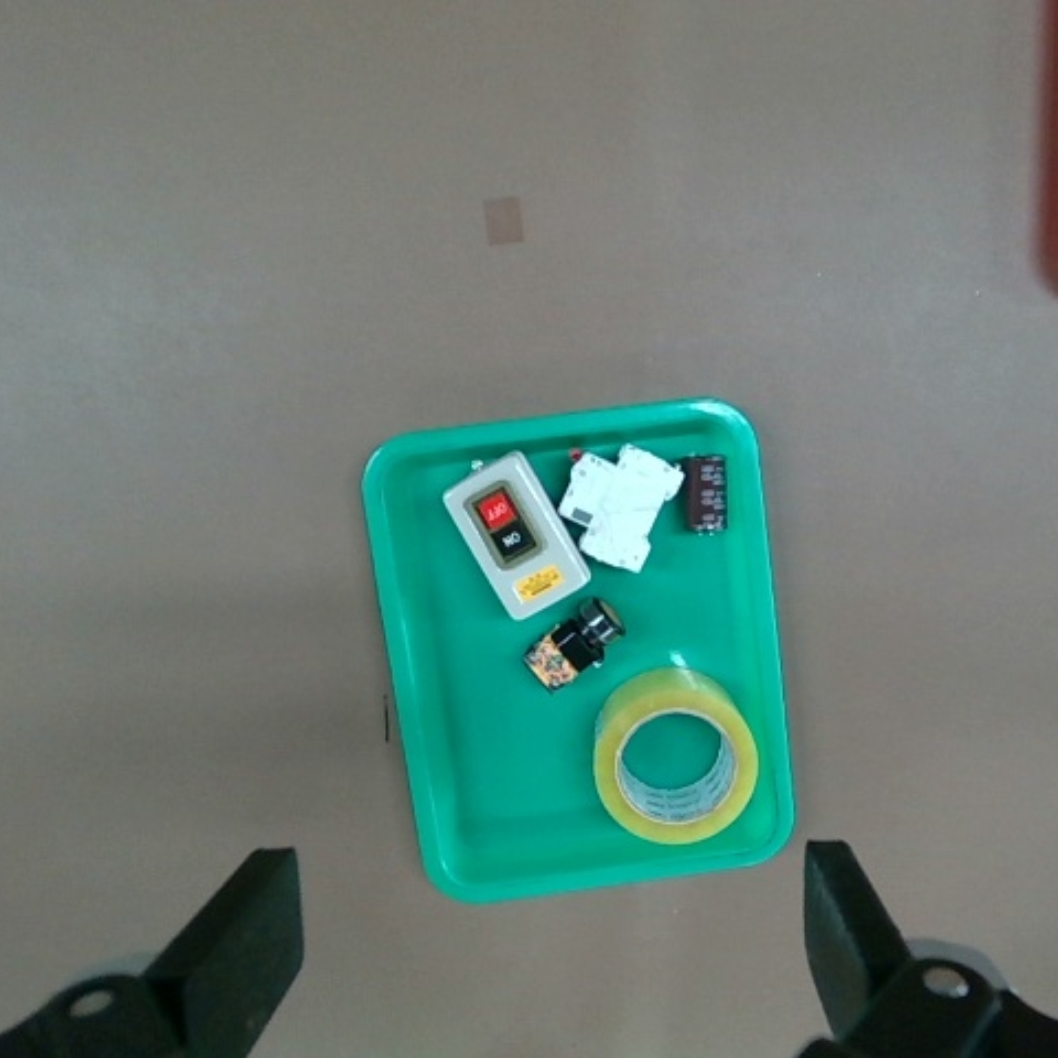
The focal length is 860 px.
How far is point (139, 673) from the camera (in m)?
0.609
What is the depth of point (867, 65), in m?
0.566
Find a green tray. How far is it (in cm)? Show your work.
Location: (512, 821)
Opposite edges: (553, 415), (611, 883)
Size in pixels = sqrt((611 - 553)^2 + (883 - 415)^2) = 472 px
Real size ≈ 33.4 cm
Depth = focal length * real size / size in pixels = 860 * 33.4 / 472 = 60.9 cm
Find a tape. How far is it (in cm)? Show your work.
Location: (699, 810)
Opposite edges: (675, 668), (675, 843)
Size in pixels = 843 - 668 = 175 px
Real size ≈ 11.8 cm
Depth = focal length * real size / size in pixels = 860 * 11.8 / 175 = 58.0 cm
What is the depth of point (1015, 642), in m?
0.623
